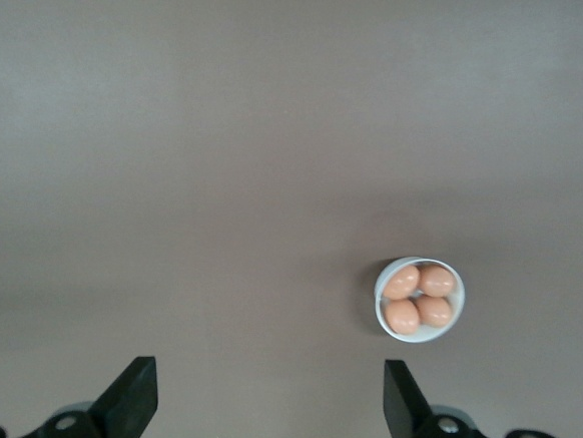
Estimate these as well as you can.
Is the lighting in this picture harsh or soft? The lighting is soft and fairly dim, with only gentle shadows.
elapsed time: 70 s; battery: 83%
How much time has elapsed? 70 s
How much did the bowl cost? I can't tell its price from the photo.
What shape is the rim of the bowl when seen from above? Round
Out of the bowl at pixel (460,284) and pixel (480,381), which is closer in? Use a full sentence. Comparing how far the bowl at pixel (460,284) and pixel (480,381) are from the camera, the nearer is the bowl at pixel (460,284).
